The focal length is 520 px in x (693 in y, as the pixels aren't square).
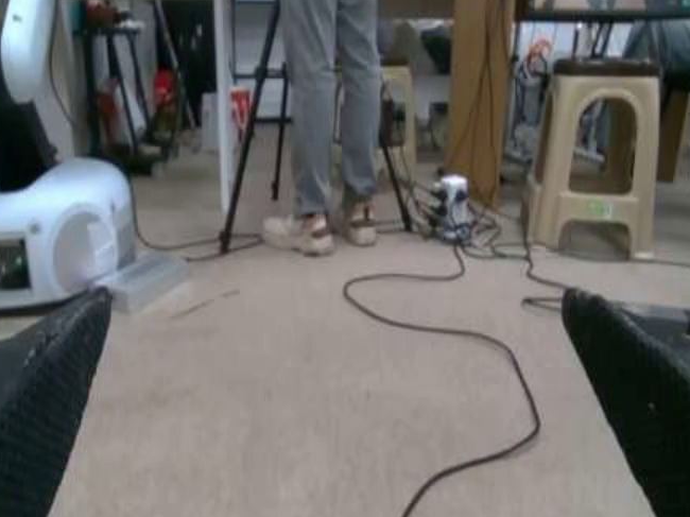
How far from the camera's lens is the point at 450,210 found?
1.855 meters

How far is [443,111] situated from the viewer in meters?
3.158

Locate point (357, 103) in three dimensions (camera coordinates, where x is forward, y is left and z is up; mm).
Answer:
(1563, -32, 343)

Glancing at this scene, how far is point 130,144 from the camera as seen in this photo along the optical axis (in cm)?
204.3

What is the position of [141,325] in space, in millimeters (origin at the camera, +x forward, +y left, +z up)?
(1133, 463, -114)

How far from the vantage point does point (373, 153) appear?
5.399 ft

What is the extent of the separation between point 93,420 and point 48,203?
43.3 centimetres

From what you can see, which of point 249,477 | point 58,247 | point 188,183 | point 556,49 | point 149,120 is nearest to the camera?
point 249,477

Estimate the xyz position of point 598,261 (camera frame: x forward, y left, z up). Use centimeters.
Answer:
(179.4, -82.9, -1.0)

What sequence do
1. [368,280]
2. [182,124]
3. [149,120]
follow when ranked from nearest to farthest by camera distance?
[368,280] < [149,120] < [182,124]

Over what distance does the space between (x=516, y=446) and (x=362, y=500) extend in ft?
0.983

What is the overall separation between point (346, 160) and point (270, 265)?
36.0cm

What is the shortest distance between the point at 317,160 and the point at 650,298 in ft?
3.258

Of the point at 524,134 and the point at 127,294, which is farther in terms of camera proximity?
the point at 524,134

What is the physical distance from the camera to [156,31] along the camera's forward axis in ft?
9.367

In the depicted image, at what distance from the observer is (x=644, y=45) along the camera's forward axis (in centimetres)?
215.7

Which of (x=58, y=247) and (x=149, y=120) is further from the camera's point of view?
(x=149, y=120)

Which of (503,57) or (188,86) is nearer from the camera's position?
(503,57)

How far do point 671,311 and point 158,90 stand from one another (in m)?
2.279

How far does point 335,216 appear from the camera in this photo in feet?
5.982

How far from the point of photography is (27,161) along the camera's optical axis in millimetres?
1129

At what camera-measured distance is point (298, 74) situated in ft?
4.774
